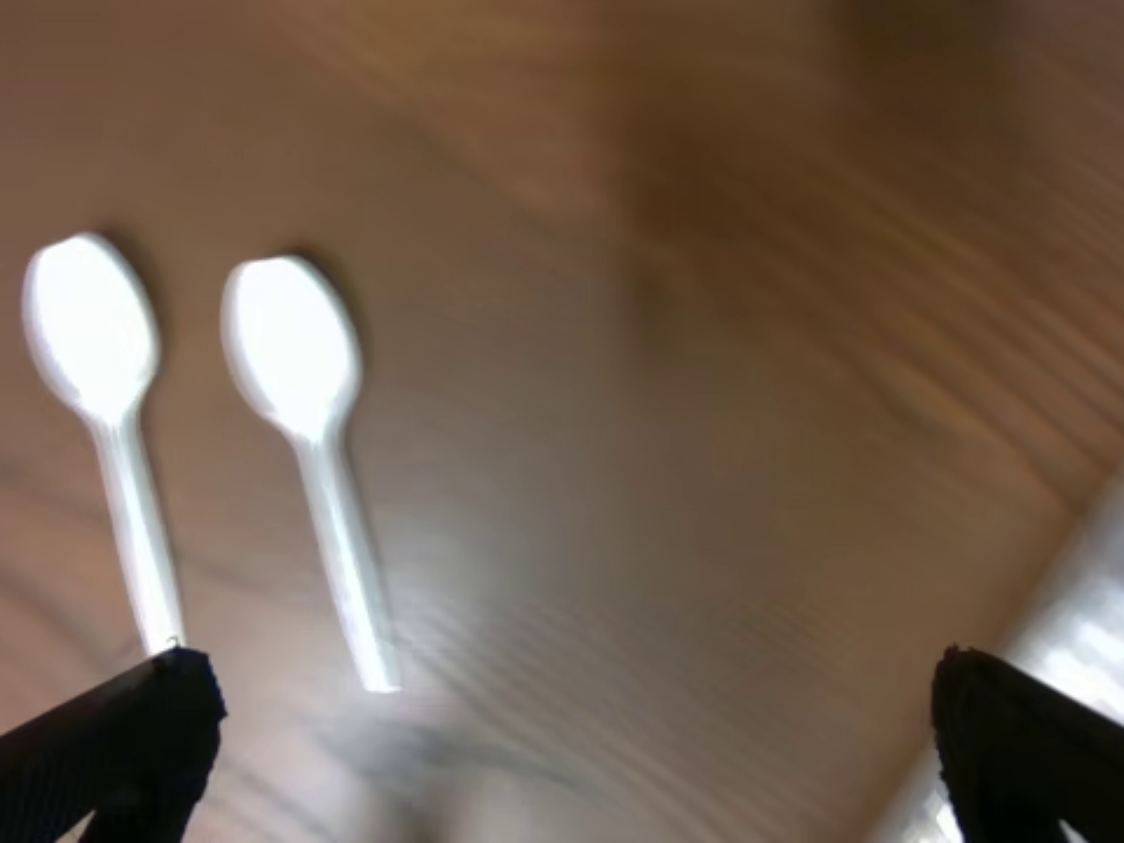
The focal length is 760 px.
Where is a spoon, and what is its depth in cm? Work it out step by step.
Position in the image: (289, 329)
Edge pixels: (263, 262), (395, 657)
Span in pixels = √((395 − 263)² + (657 − 262)²) = 416 px
Physical span ≈ 15.8 cm
Distance = focal length × physical span / span in pixels = 760 × 15.8 / 416 = 28.9 cm
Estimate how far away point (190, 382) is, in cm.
29.2
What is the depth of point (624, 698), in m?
0.294
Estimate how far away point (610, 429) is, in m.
0.288
